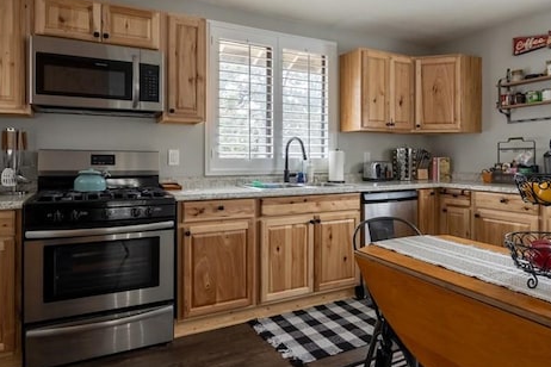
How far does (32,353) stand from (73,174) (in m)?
1.14

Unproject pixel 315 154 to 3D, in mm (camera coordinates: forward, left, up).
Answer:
(3753, -402, 299)

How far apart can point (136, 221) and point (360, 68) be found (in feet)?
8.10

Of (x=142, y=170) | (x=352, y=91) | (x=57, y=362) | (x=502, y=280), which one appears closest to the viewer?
(x=502, y=280)

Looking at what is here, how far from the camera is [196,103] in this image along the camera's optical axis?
282cm

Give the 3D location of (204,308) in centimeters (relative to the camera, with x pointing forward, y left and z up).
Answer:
(262, 48, -84)

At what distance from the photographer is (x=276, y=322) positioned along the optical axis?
281cm

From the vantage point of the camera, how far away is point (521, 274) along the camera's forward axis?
3.81 feet

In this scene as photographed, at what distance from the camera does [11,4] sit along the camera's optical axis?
7.48 ft

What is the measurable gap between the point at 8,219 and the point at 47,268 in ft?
1.10

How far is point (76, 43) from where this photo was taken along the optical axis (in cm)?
242

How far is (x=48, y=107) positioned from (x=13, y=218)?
0.80 meters

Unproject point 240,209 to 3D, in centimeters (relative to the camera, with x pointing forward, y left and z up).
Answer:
(270, 25, -18)

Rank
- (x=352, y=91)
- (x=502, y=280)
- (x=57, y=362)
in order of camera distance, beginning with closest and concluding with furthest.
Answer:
1. (x=502, y=280)
2. (x=57, y=362)
3. (x=352, y=91)

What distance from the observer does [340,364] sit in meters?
2.22

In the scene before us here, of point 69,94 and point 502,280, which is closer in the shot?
point 502,280

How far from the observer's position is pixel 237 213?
8.86 ft

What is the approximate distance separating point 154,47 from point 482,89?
3.27 metres

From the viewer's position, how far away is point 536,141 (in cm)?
343

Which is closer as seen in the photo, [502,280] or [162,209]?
[502,280]

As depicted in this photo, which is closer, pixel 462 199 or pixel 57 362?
pixel 57 362

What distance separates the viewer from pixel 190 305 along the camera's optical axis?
8.44ft

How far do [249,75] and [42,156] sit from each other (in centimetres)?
174
